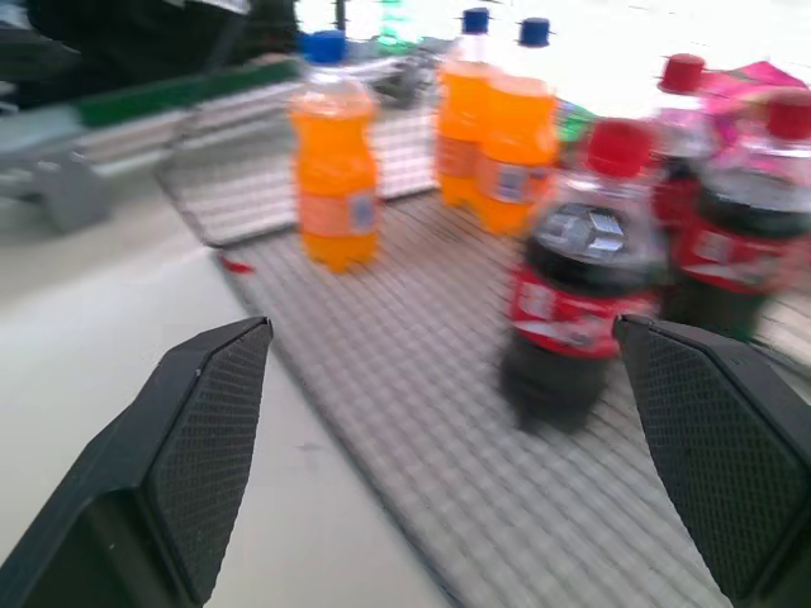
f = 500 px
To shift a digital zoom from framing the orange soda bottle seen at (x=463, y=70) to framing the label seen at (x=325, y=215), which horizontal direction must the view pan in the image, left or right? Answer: Left
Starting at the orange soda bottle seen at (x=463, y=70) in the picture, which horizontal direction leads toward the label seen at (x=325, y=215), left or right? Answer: Left
